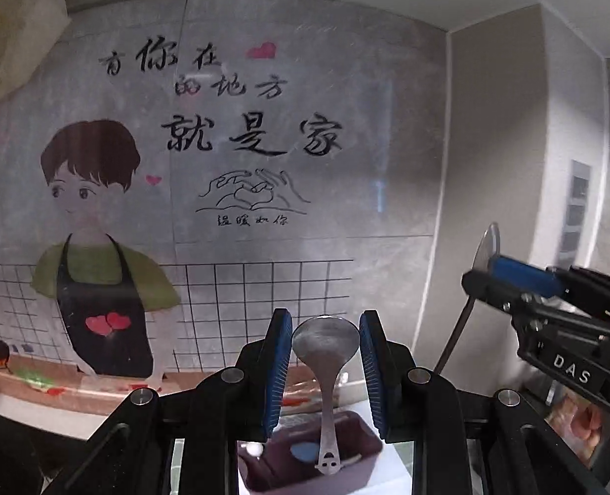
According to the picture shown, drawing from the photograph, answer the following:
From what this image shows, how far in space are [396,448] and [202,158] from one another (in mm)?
540

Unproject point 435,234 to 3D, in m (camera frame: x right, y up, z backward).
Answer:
(0.214, 0.021, -0.467)

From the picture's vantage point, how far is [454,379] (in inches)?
16.35

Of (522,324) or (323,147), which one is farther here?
(323,147)

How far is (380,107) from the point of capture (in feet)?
1.254

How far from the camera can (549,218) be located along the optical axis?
269 millimetres

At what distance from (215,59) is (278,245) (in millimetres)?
263

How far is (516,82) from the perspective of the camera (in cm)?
26.3

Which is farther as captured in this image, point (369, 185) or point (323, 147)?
point (369, 185)

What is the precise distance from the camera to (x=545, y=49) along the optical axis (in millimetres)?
205

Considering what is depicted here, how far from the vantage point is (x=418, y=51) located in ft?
1.192

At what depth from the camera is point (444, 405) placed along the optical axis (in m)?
0.062

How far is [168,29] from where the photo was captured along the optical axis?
0.940 feet

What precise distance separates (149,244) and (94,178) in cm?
12.2

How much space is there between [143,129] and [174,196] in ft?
0.320

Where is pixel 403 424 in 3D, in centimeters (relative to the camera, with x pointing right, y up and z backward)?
(2.4, -4.5, -6.5)

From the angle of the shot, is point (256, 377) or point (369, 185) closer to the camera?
point (256, 377)
